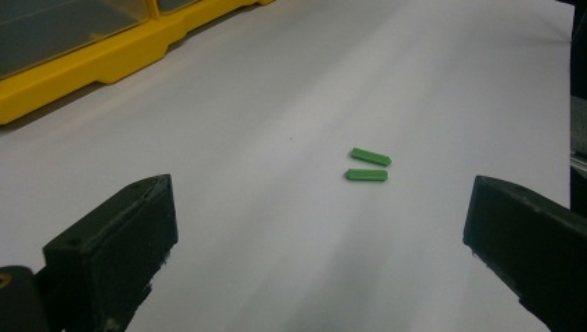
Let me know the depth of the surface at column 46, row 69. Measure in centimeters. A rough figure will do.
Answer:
19 centimeters.
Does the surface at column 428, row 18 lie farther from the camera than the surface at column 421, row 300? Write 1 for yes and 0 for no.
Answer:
1
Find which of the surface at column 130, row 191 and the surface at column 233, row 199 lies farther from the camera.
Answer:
The surface at column 233, row 199.
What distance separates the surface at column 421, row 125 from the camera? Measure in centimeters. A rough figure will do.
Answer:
23 centimeters.
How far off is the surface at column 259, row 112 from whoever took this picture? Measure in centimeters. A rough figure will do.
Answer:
22 centimeters.
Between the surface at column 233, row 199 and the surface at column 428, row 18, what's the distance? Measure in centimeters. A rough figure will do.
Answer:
32 centimeters.
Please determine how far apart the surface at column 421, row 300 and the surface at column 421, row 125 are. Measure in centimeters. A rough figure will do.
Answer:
13 centimeters.
